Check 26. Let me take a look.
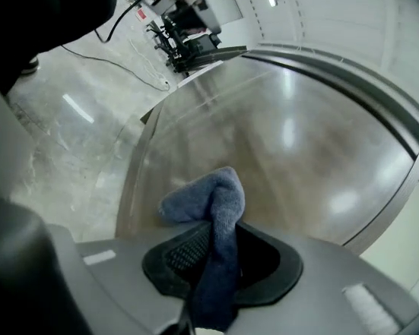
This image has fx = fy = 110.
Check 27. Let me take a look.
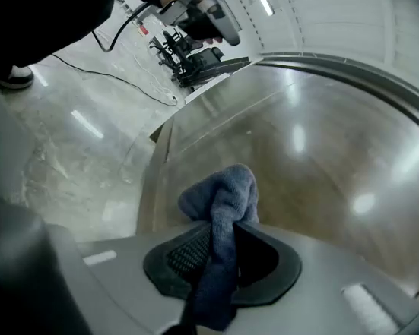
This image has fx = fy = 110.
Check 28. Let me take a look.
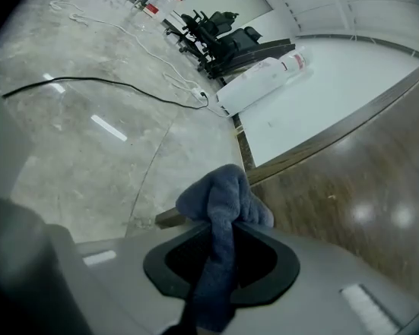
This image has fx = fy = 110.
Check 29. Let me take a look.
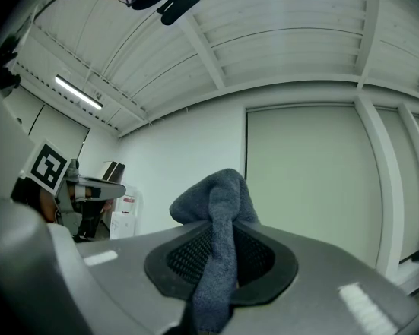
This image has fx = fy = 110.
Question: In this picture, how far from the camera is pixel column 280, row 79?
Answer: The depth is 921 millimeters.

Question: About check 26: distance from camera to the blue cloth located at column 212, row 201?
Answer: Around 106 millimeters.

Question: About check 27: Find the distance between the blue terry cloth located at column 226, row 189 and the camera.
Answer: That's 101 millimeters.

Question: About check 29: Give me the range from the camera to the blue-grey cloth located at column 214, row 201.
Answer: Estimated at 102 millimeters.

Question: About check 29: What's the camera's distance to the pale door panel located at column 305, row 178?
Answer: It's 816 millimeters away.

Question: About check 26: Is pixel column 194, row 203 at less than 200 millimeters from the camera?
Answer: Yes

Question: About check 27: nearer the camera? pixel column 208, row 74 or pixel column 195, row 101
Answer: Pixel column 195, row 101 is in front.

